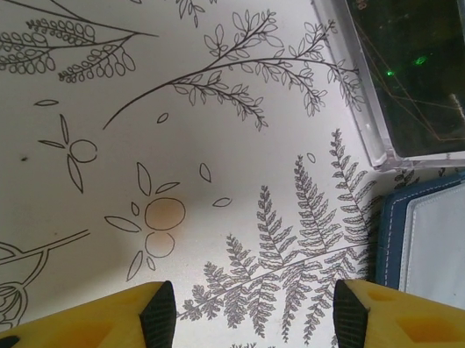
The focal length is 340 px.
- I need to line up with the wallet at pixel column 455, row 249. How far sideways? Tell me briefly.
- Something like 0.105 m to the right.
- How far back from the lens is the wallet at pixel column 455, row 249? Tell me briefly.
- 0.174 m, roughly.
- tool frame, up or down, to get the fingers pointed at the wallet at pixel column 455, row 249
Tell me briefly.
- Move down.
